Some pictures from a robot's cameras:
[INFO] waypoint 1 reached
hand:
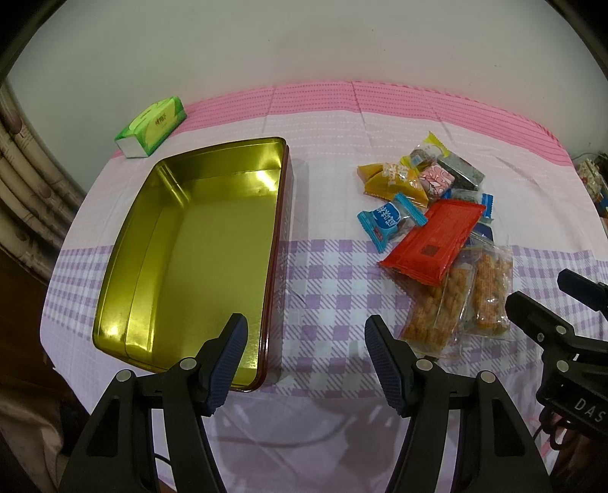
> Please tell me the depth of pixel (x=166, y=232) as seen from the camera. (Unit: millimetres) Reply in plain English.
Close to 247 mm.
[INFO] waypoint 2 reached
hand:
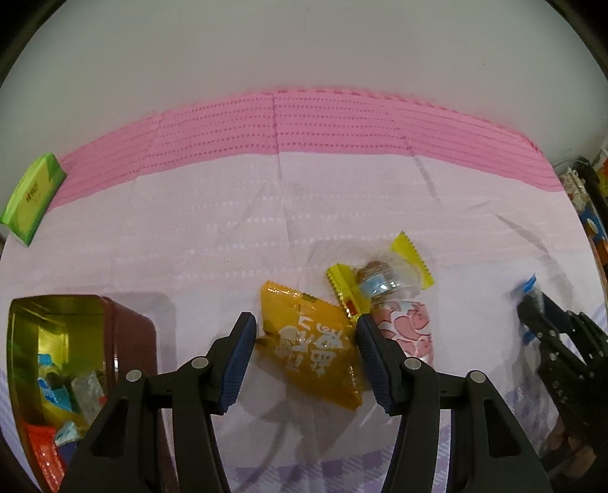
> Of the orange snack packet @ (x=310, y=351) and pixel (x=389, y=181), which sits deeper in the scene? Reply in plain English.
It's pixel (x=389, y=181).
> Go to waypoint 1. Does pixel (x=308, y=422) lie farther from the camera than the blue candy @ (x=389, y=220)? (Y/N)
N.
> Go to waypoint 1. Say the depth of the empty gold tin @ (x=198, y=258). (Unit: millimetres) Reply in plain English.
The empty gold tin @ (x=198, y=258) sits about 228 mm away.
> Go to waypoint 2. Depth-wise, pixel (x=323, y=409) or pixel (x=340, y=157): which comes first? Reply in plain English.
The closer one is pixel (x=323, y=409).
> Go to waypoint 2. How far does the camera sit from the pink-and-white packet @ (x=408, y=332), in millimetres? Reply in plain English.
I'd say 115 mm.
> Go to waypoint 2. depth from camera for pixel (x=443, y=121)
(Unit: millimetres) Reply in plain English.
264 mm from the camera.
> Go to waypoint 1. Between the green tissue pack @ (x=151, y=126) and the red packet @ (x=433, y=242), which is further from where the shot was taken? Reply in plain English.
Farther: the green tissue pack
